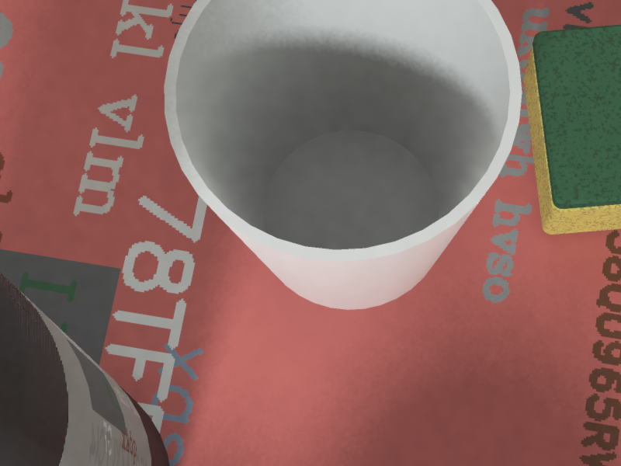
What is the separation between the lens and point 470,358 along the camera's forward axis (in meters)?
0.442

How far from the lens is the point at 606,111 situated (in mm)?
426

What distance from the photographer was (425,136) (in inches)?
17.29

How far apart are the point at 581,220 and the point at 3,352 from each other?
0.767ft

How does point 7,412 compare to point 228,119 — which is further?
point 228,119

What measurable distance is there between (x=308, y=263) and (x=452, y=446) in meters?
0.115

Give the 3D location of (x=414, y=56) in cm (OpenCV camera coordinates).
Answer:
(3.1, -5.2, 40.5)

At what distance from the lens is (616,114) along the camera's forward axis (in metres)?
0.425

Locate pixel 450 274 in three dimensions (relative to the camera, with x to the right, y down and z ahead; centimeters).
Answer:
(4.6, 1.4, 45.0)

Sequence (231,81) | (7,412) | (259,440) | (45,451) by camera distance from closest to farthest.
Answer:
(7,412) → (45,451) → (231,81) → (259,440)

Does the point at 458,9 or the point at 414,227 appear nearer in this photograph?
the point at 458,9

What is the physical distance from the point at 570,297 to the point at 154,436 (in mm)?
141

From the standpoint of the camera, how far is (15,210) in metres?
0.463

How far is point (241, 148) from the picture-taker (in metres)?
0.420

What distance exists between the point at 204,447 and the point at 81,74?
0.450 feet

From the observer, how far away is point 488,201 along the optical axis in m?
0.456

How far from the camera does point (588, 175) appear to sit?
42.0 cm
